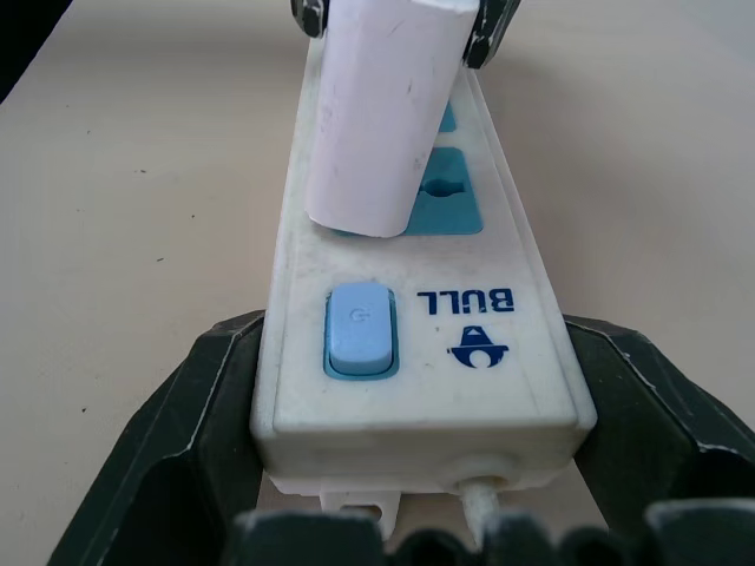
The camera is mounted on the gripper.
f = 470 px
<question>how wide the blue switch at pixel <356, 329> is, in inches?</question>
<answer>0.5 inches.</answer>
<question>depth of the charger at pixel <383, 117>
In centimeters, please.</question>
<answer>7.9 centimeters.</answer>
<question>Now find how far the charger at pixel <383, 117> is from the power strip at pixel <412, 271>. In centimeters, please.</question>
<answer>2.9 centimeters.</answer>
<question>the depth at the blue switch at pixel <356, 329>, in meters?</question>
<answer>0.078 meters.</answer>
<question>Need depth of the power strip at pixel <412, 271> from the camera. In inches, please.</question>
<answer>3.5 inches.</answer>
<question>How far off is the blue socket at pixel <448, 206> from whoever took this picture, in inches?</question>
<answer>4.1 inches.</answer>
